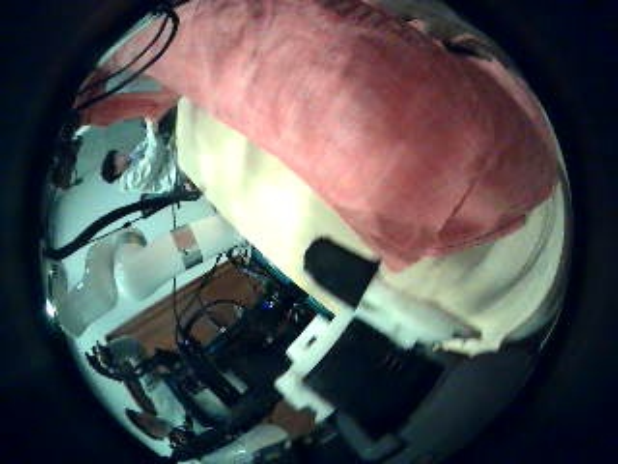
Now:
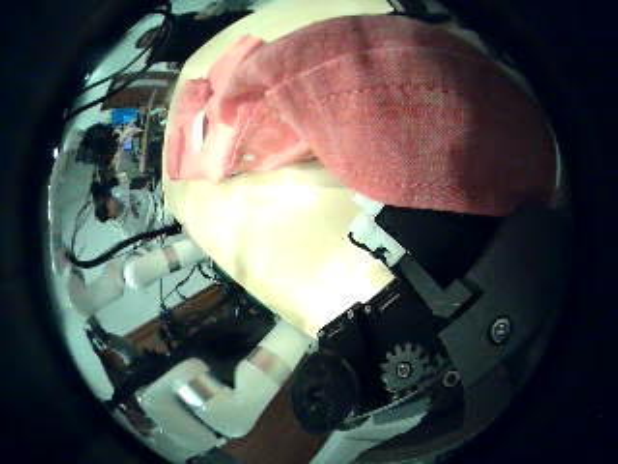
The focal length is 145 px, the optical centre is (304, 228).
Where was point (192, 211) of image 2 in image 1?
[225, 169]
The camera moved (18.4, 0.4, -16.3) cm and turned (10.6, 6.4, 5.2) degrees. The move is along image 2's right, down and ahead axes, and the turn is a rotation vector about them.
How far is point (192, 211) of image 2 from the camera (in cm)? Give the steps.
In image 1: (225, 169)
Lens distortion: too large to triangulate
Depth ≈ 38.8 cm
